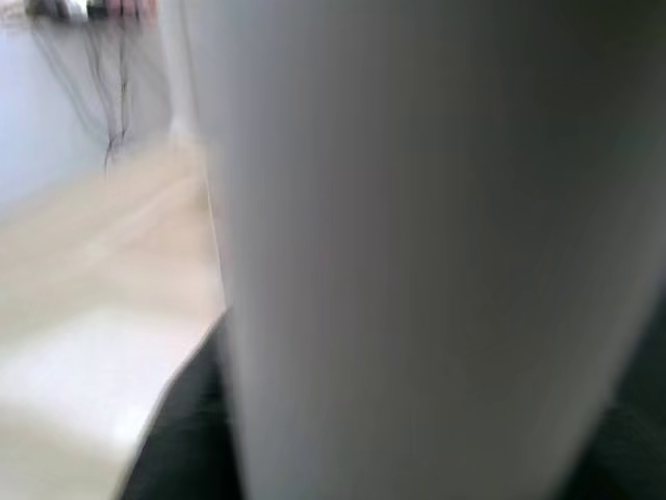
> Please tell me the depth of the leg at [416, 251] as seen from the camera. (Unit: metres) No need to be exact.
0.05
> Is the spot at pixel [385, 467] less than 0.03m away from where the picture was taken?
no
> Estimate the distance between the camera and the spot at pixel [310, 36]. (Unit: metres) No need to be exact.
0.04
> Camera-to-spot at pixel [359, 432] range? (Unit: metres) No need to be exact.
0.06
